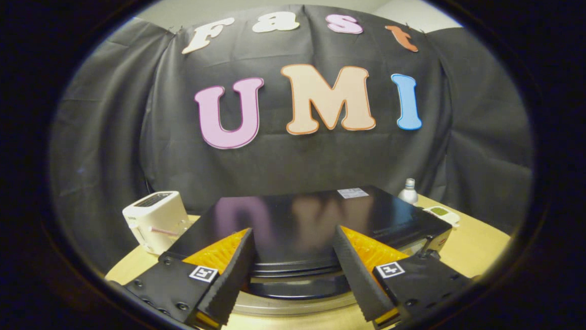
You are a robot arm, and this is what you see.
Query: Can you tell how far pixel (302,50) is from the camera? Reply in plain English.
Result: Its depth is about 52 centimeters.
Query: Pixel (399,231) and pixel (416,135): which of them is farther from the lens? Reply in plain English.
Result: That would be pixel (416,135).
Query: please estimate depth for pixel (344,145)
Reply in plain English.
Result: Depth: 59 centimeters.
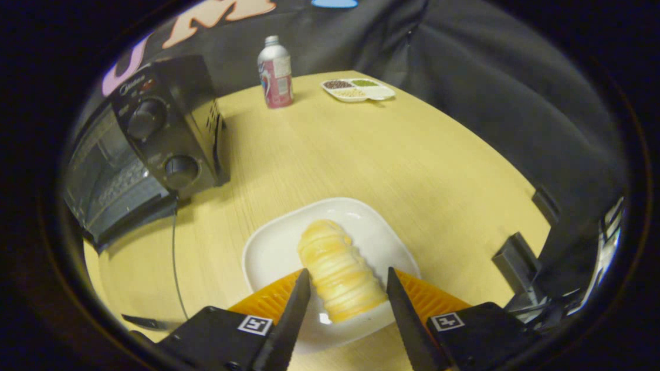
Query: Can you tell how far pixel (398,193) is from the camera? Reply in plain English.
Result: Its depth is about 21 centimeters.
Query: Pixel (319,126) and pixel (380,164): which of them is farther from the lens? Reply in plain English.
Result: That would be pixel (319,126).
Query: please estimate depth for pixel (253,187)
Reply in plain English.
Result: Depth: 23 centimeters.
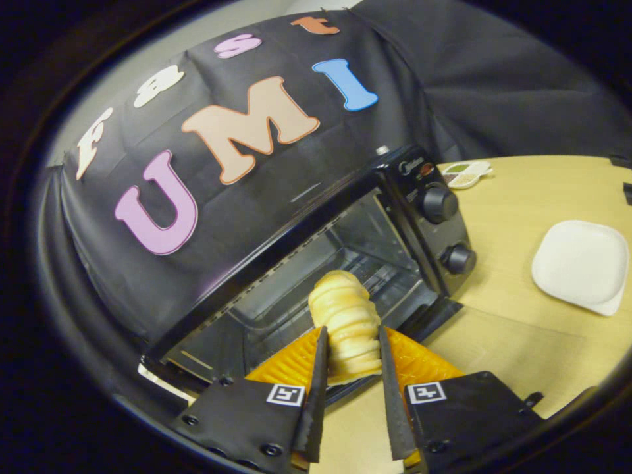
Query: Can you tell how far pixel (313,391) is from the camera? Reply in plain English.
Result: Its depth is about 7 centimeters.
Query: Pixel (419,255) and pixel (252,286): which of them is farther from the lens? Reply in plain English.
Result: That would be pixel (419,255).
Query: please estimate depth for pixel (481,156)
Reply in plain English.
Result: Depth: 67 centimeters.
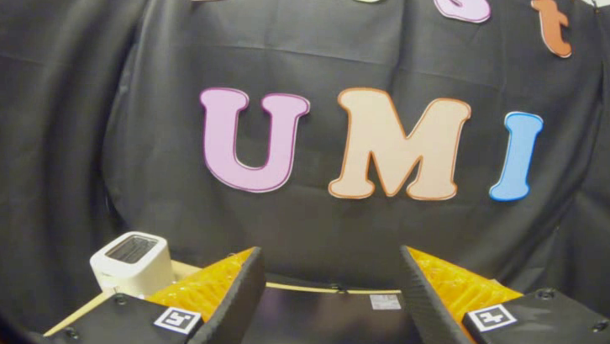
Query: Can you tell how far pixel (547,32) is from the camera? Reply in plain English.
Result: Its depth is about 50 centimeters.
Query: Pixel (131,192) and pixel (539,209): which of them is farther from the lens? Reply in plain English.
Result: That would be pixel (131,192).
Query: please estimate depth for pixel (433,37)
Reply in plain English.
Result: Depth: 59 centimeters.
